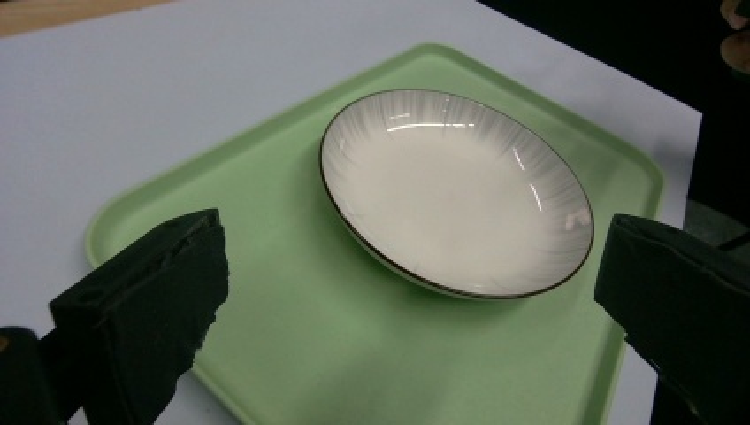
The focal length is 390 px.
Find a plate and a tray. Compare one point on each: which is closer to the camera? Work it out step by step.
Plate: at (451, 190), depth ≈ 27.4 cm
Tray: at (354, 353), depth ≈ 19.2 cm
Comparison: 19.2 < 27.4
Closer to the camera: tray
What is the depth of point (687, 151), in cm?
40.3
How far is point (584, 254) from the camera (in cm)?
22.4
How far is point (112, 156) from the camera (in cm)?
24.0
